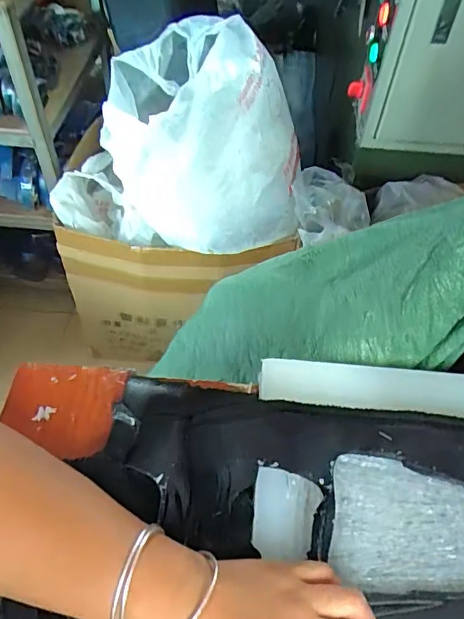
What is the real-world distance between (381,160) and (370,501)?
0.79m

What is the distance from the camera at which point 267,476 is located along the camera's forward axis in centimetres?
38.3

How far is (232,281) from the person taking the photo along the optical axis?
2.473 ft

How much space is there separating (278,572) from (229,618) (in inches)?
1.89

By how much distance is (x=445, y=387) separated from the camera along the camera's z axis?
1.463 ft

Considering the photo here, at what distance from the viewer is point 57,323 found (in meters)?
1.77

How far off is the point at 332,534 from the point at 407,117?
0.79 meters

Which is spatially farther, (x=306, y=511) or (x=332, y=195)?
(x=332, y=195)

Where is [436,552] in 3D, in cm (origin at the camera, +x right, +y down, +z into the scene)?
(15.2, 18.0, 36.3)

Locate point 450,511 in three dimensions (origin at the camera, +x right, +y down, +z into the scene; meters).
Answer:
(0.169, 0.157, 0.380)

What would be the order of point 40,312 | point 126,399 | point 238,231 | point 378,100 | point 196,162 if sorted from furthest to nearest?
point 40,312 > point 238,231 > point 196,162 > point 378,100 > point 126,399

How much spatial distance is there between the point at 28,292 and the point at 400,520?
151.5cm

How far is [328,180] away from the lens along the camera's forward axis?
1178 mm

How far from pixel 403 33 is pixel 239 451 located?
0.70 meters

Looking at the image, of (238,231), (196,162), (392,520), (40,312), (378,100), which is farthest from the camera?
(40,312)

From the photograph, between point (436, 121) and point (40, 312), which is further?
point (40, 312)

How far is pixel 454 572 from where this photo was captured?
0.36m

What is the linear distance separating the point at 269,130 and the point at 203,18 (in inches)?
11.05

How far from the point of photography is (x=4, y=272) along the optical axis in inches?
60.70

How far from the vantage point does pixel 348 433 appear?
0.40 m

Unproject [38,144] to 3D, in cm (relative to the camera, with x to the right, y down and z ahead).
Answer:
(-42.5, -36.2, 107.8)

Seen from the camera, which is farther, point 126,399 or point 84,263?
point 84,263

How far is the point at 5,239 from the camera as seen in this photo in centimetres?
149.1
